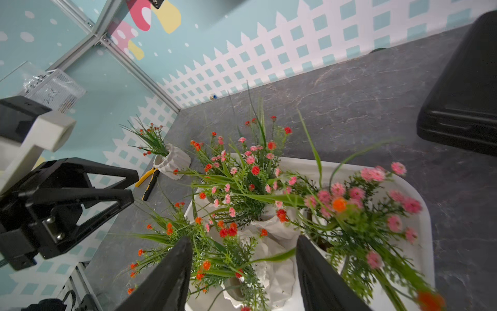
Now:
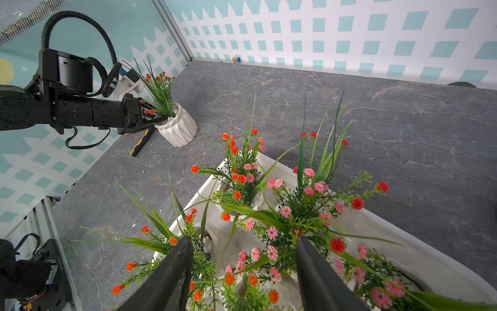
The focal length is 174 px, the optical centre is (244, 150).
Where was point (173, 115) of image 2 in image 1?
[167, 153]
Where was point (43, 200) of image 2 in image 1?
[76, 266]
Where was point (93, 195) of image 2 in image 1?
[117, 244]
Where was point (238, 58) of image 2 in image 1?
[213, 96]
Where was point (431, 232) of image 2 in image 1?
[373, 163]
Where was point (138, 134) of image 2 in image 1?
[146, 182]
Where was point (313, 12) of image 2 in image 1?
[252, 43]
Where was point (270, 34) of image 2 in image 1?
[230, 69]
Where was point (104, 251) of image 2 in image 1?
[131, 286]
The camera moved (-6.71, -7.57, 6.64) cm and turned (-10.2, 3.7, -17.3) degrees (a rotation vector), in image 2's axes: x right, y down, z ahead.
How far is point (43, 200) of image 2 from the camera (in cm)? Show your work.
Match in image 1: (76, 266)
Lens distortion: small, but non-square pixels can throw off triangulation
Estimated depth ≈ 57.3 cm
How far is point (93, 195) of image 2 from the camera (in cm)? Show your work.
Match in image 1: (117, 244)
Lens distortion: small, but non-square pixels can throw off triangulation
Estimated depth ≈ 50.6 cm
